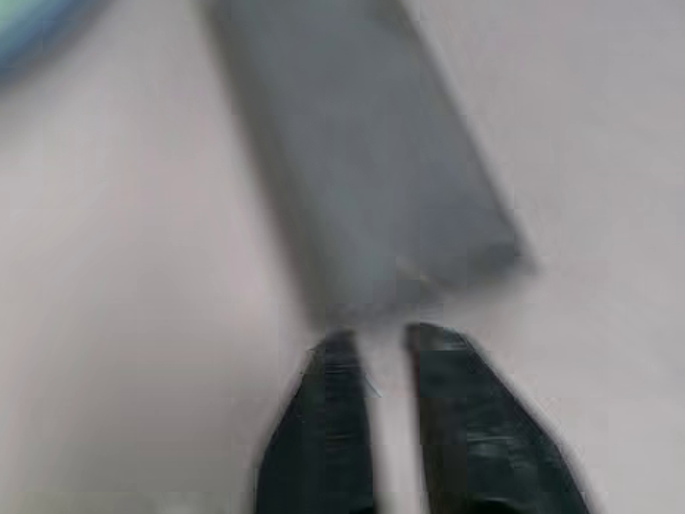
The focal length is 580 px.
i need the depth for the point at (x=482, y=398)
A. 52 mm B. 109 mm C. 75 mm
C
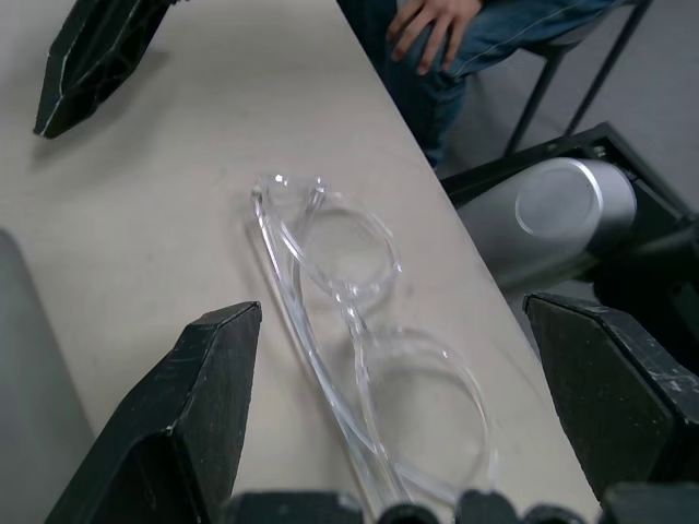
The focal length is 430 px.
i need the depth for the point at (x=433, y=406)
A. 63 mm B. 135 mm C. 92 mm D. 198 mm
B
